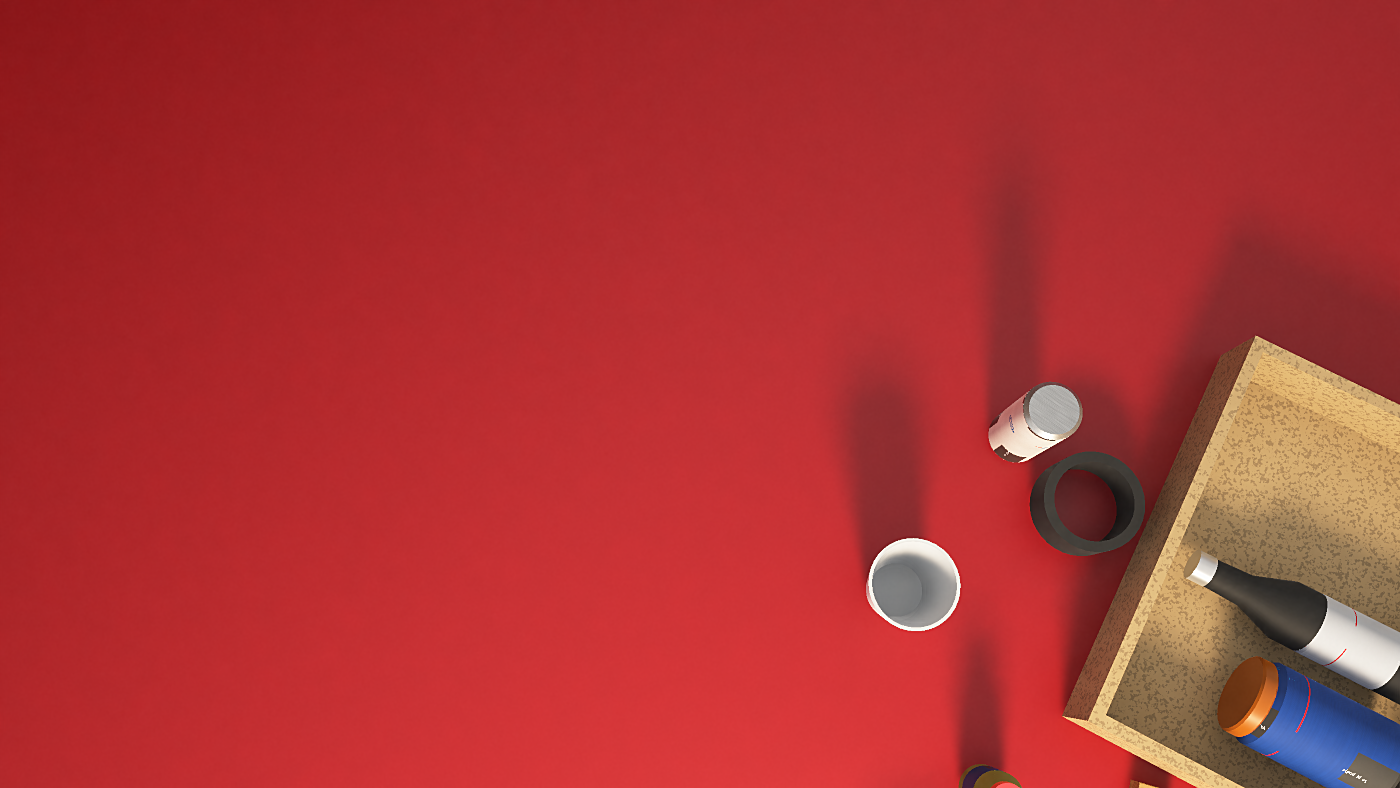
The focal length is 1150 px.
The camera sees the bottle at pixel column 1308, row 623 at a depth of 41.2 inches.
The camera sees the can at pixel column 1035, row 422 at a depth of 39.9 inches.
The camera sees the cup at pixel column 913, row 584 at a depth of 43.8 inches.
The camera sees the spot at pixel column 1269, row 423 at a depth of 45.2 inches.
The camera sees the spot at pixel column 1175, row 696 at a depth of 42.9 inches.
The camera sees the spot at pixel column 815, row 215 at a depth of 47.2 inches.
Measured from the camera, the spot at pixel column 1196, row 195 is 47.4 inches away.
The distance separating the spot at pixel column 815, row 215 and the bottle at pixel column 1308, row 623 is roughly 23.9 inches.
